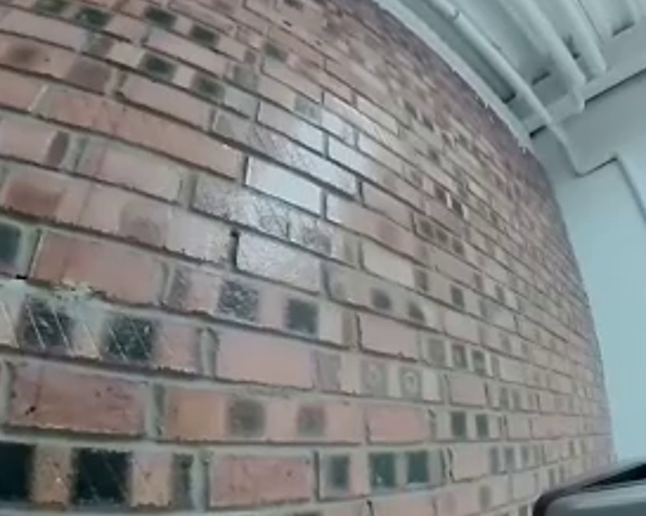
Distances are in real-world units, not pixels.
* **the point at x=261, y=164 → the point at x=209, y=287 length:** 20.0 cm
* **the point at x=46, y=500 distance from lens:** 19.3 cm
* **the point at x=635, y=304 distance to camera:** 116.5 cm
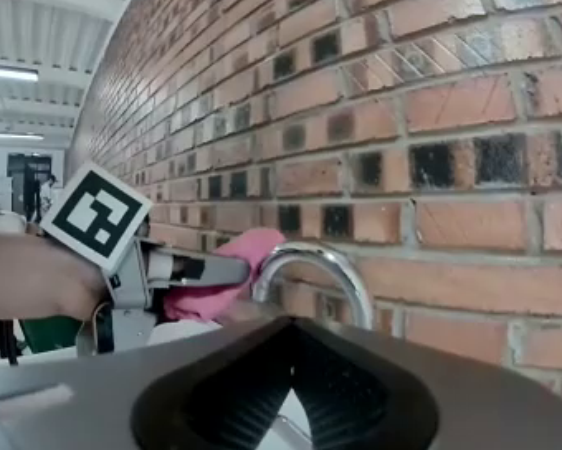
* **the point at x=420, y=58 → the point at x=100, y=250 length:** 35.3 cm
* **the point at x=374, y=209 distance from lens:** 27.7 cm
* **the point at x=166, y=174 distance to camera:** 65.6 cm
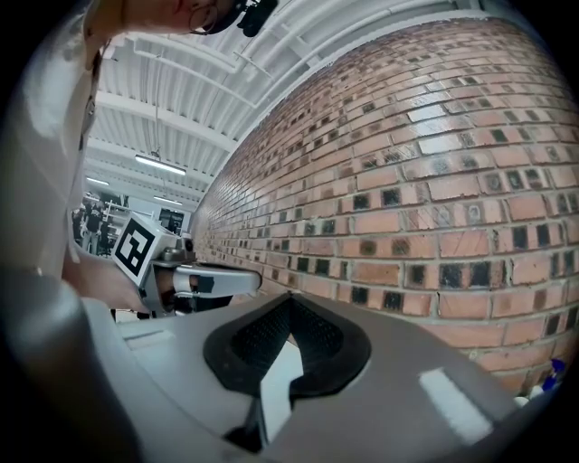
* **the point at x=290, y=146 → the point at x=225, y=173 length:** 155.4 cm
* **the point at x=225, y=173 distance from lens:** 181.8 cm
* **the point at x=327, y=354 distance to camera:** 6.2 cm
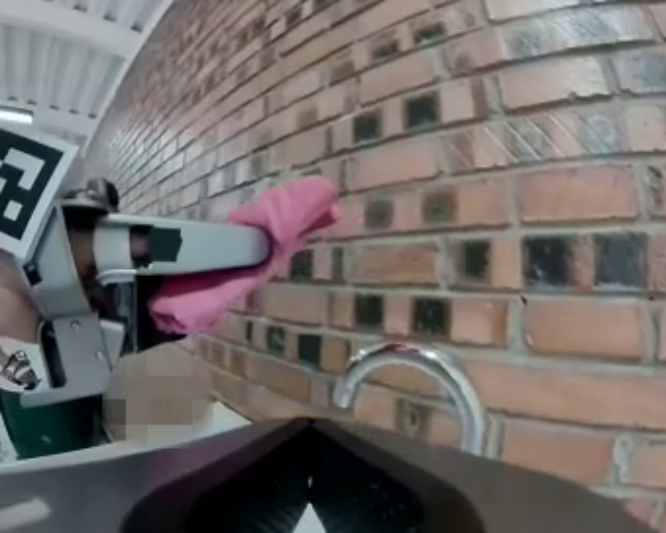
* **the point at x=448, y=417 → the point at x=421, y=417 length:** 3.3 cm
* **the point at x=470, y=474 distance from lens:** 6.6 cm
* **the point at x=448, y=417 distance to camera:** 29.5 cm
